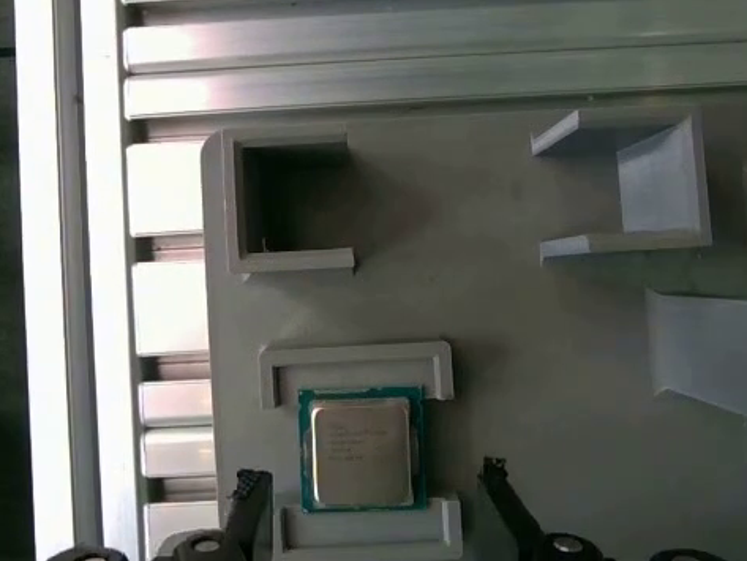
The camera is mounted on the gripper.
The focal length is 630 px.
How wide does the cpu at pixel <362, 448> measure in centimetres?
3.7

Estimate the distance from the camera to the cpu at pixel <362, 448>. I need it in centimetres.
18.5

